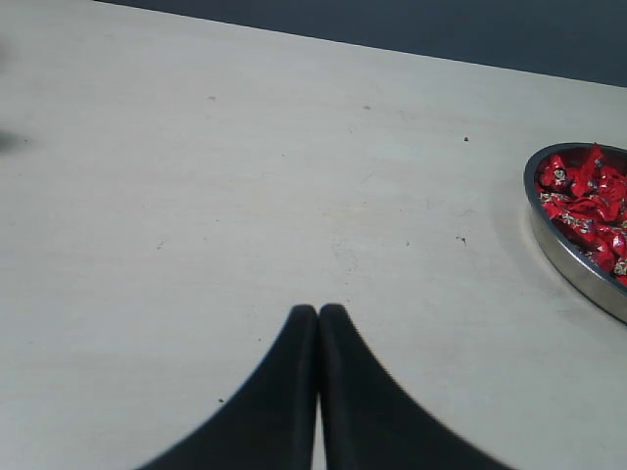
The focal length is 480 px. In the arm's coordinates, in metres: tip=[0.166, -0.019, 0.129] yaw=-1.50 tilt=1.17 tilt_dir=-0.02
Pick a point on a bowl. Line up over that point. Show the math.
Bowl: pixel (568, 259)
Going straight down, the gripper lands: below the image
Gap right in the image ≈ 0.227 m
Gap up in the image ≈ 0.180 m
Image right, in the arm's axes = (cos(yaw), sin(yaw)) = (cos(-1.50), sin(-1.50)) = (0.071, -0.997)
Image up, in the arm's axes = (-sin(yaw), cos(yaw)) = (0.997, 0.071)
Move = gap right · image right + gap up · image up = 0.227 · (0.071, -0.997) + 0.180 · (0.997, 0.071) = (0.196, -0.214) m
New position = tip + move = (0.166, -0.019) + (0.196, -0.214) = (0.362, -0.233) m
Distance to move = √(0.196² + (-0.214)²) = 0.290 m
Lined up before moving (within 0.02 m)? 0.290 ≥ 0.02, so no
